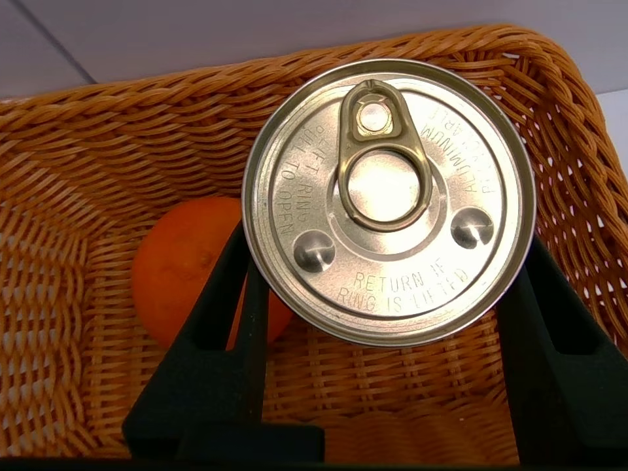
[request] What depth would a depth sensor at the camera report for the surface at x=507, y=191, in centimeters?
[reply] 9.9
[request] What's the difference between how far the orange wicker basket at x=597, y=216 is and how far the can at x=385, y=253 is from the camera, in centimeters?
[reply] 7.3
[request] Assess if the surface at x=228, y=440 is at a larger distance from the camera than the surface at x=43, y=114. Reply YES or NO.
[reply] NO.
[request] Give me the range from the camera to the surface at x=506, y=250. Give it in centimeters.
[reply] 9.6
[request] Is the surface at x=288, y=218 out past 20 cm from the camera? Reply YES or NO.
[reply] NO.
